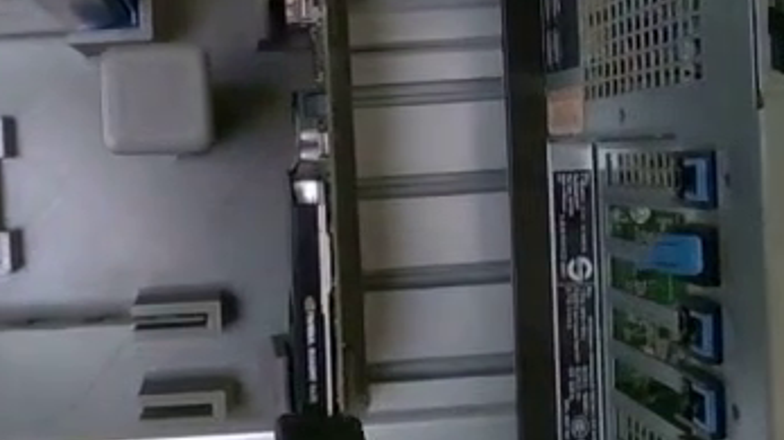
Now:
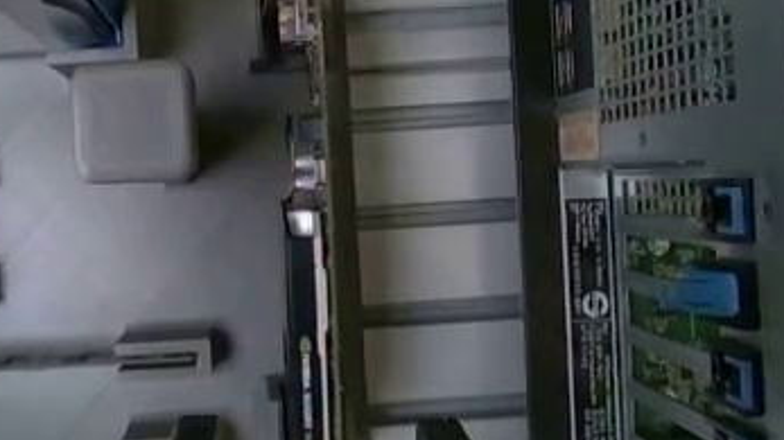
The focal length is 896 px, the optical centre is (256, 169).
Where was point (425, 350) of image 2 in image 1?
[422, 312]
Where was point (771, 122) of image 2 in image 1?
[732, 100]
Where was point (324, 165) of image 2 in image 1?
[327, 138]
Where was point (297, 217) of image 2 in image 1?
[302, 187]
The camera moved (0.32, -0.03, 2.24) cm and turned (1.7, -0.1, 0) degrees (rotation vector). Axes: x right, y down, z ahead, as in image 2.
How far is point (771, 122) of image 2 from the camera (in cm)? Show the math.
Match in image 1: (732, 100)
Lens distortion: small
Without the rotation = (732, 100) rotated by (-1.7, 0.1, 0) degrees = (733, 127)
Disparity in x = 733 - 771 = -38 px
Pixels from centre = 733 - 256 = 477 px
Depth = (focal length × move right - pixels from centre × move ahead) / disparity = (896 × 0.32 - 477 × 2.24) / (-38) = (286.72 - 1068.48) / (-38) = -781.76 / (-38) = 20.6 cm
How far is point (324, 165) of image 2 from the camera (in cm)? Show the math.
Match in image 1: (327, 138)
Lens distortion: small
Without the rotation = (327, 138) rotated by (-1.7, 0.1, 0) degrees = (329, 165)
Disparity in x = 329 - 324 = 5 px, too small to triangulate
Depth by eye ≈ 28.0 cm
